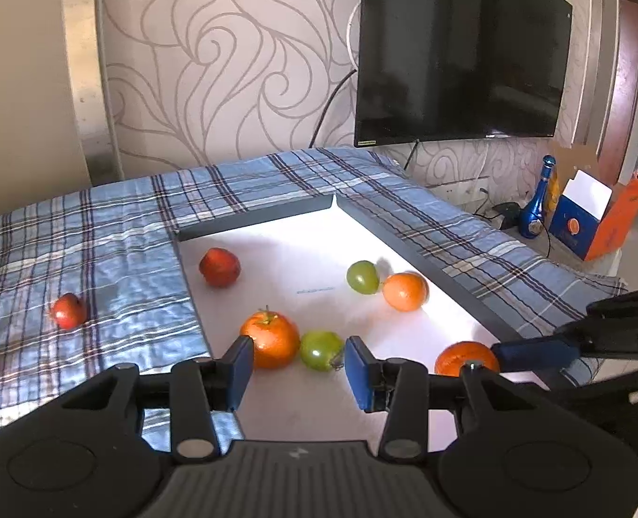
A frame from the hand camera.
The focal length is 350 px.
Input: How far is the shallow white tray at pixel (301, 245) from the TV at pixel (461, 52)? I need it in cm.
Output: 67.2 cm
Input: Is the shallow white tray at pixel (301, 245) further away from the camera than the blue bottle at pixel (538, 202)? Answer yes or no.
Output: no
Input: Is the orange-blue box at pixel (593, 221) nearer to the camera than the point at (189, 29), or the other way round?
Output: the point at (189, 29)
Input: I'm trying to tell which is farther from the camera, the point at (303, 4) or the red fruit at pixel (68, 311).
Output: the point at (303, 4)
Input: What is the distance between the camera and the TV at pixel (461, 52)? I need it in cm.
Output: 67.1 cm
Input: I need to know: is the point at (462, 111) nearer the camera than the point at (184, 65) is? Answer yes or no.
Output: no
